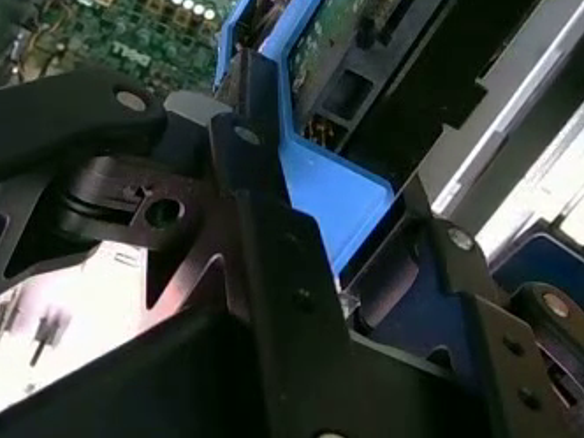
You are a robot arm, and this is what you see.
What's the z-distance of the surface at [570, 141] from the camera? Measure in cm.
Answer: 52.6
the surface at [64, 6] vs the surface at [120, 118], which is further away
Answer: surface at [64, 6]
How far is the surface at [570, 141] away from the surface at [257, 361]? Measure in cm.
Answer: 50.6
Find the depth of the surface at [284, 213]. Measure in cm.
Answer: 9.6
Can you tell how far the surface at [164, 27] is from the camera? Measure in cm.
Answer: 43.9
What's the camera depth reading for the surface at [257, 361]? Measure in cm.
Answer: 7.3
